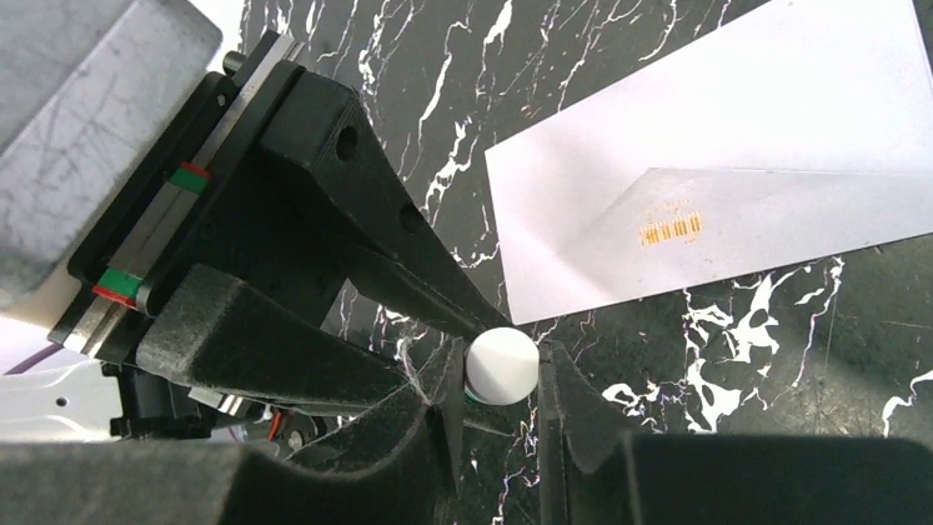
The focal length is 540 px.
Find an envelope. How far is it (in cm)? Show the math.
Position in the image: (752, 160)
Edges: (691, 43), (743, 274)
Size in the image = sqrt((743 - 691)**2 + (274 - 43)**2) = 237 px
Physical size ~ 10.9 cm
Depth = focal length * physical size / size in the image = 540 * 10.9 / 237 = 24.8 cm
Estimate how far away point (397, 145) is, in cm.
39.9
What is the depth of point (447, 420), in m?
0.109
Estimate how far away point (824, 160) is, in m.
0.214
